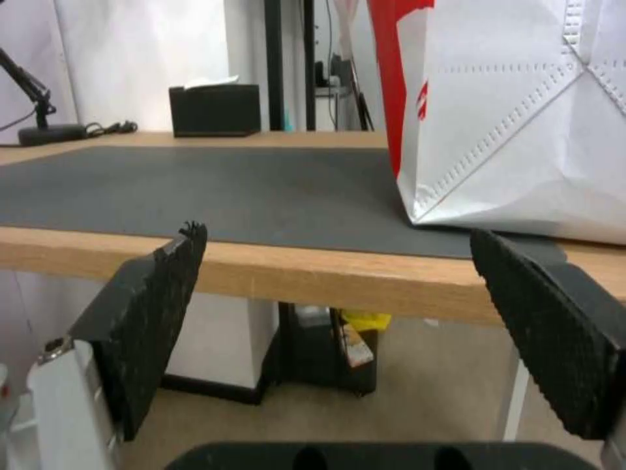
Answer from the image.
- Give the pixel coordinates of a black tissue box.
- [214, 109]
